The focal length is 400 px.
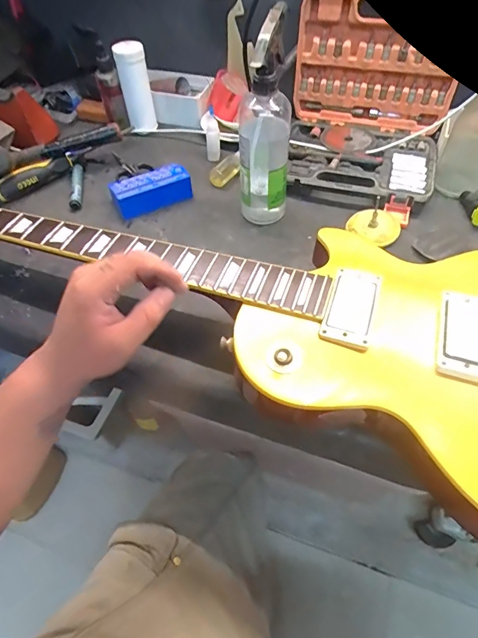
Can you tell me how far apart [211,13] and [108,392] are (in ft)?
2.77

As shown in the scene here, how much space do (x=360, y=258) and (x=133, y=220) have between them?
340 millimetres

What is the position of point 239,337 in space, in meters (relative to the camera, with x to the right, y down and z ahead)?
(0.001, 0.018, 0.383)

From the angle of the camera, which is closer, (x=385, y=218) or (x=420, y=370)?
(x=420, y=370)

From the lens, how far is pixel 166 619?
1.439ft

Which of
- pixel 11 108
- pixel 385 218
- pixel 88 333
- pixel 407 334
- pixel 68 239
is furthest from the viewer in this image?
pixel 11 108

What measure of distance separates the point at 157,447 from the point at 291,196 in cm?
80.2

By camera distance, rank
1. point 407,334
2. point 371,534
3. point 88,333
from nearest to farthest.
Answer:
1. point 88,333
2. point 407,334
3. point 371,534

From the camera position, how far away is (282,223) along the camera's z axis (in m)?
0.60

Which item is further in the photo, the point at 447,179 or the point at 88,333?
the point at 447,179

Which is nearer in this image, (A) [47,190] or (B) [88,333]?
(B) [88,333]

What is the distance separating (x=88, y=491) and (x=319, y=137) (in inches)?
41.13

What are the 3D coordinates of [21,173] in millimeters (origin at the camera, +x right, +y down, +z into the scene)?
(-336, -225, 624)

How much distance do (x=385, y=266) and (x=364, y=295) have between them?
50 millimetres

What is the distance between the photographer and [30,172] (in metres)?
0.63

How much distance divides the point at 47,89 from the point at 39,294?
511mm

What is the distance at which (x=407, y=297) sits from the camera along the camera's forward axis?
1.303ft

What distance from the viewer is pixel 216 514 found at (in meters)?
0.54

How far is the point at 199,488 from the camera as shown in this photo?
0.55m

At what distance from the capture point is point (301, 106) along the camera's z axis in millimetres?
721

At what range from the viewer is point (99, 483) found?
3.672 feet

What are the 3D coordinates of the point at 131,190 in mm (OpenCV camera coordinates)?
(-157, -189, 594)

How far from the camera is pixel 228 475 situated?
1.893 feet
